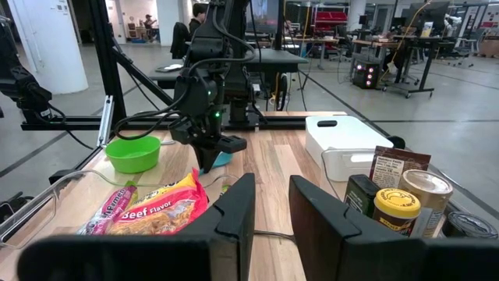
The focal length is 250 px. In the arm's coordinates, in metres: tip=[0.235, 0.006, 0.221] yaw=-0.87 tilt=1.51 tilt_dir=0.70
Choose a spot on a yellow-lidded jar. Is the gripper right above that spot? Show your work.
Yellow-lidded jar: at (398, 204)
Spot straight below the gripper: below the picture
Offset right in the picture ≈ 0.169 m
Offset up in the picture ≈ 0.153 m
Picture right, in the arm's axes = (cos(yaw), sin(yaw)) = (cos(-0.87), sin(-0.87)) = (0.645, -0.764)
Picture up, in the arm's axes = (-sin(yaw), cos(yaw)) = (0.764, 0.645)
Move = offset right · picture right + offset up · picture up = 0.169 · (0.645, -0.764) + 0.153 · (0.764, 0.645) = (0.226, -0.030) m
Goal = tip + move = (0.235, 0.006) + (0.226, -0.030) = (0.461, -0.024) m
Distance to move = √(0.226² + (-0.030)²) = 0.228 m
Lined up (within 0.02 m)? 0.228 ≥ 0.02, so no
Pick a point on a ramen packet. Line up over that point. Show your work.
Ramen packet: at (161, 213)
Spot straight below the gripper: below the picture
Offset right in the picture ≈ -0.101 m
Offset up in the picture ≈ 0.122 m
Picture right, in the arm's axes = (cos(yaw), sin(yaw)) = (cos(-0.87), sin(-0.87)) = (0.645, -0.764)
Picture up, in the arm's axes = (-sin(yaw), cos(yaw)) = (0.764, 0.645)
Move = offset right · picture right + offset up · picture up = -0.101 · (0.645, -0.764) + 0.122 · (0.764, 0.645) = (0.028, 0.156) m
Goal = tip + move = (0.235, 0.006) + (0.028, 0.156) = (0.263, 0.162) m
Distance to move = √(0.028² + 0.156²) = 0.158 m
Lined up before the move (within 0.02 m)? 0.158 ≥ 0.02, so no
